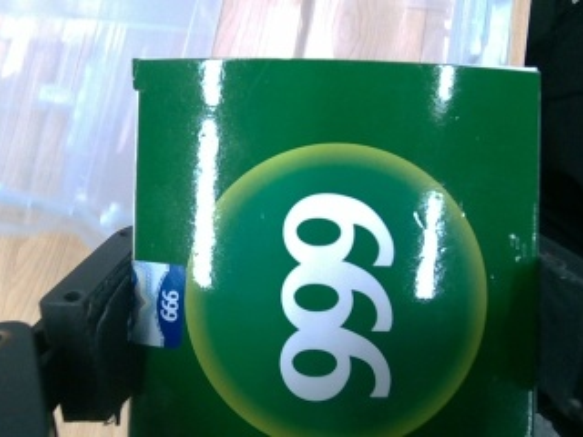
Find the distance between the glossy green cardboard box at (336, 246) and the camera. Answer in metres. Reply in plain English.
Its depth is about 0.071 m.
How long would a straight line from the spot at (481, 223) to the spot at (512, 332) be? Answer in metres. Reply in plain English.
Looks like 0.021 m.
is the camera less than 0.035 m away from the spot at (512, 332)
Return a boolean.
False
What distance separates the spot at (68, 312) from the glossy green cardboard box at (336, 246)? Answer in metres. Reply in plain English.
0.046 m or so.
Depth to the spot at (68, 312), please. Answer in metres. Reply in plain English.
0.062 m.
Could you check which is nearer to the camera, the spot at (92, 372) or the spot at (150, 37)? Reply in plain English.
Pretty sure it's the spot at (92, 372).
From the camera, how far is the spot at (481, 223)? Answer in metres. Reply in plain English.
The depth is 0.072 m.
